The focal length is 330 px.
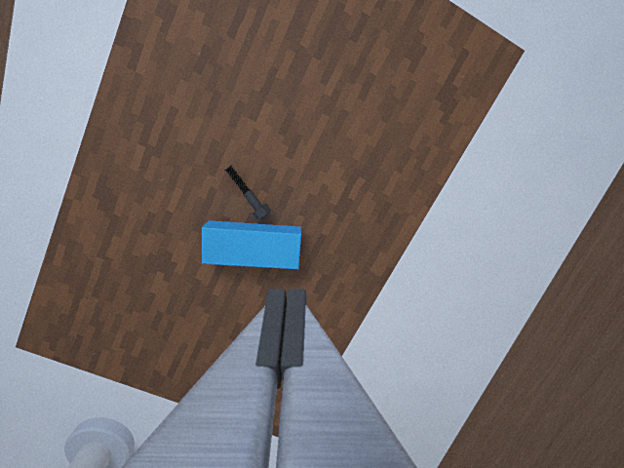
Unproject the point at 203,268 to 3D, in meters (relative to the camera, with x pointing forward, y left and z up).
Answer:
(0.431, 0.143, -0.045)

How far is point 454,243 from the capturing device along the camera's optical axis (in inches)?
17.46

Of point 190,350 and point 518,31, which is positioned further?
point 190,350

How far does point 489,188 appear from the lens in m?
0.43

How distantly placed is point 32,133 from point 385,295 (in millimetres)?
475

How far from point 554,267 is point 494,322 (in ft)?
0.37

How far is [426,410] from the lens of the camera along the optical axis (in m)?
0.52

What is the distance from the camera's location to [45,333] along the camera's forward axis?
0.44 m

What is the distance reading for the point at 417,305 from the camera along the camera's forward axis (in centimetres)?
46.6

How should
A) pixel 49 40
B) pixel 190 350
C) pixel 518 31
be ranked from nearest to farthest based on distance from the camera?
pixel 49 40
pixel 518 31
pixel 190 350

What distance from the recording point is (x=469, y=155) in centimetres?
41.2

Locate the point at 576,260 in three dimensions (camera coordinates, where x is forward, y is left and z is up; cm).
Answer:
(147.1, -118.5, -12.0)

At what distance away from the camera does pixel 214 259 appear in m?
0.39

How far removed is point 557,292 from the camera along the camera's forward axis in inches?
59.44

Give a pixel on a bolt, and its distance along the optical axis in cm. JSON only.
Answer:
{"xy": [249, 195], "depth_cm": 39.3}

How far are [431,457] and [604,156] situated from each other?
0.52m

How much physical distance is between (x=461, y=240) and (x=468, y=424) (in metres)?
1.69

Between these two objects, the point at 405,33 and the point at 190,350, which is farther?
the point at 190,350

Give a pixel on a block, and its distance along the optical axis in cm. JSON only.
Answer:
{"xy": [251, 245], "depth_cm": 38.8}
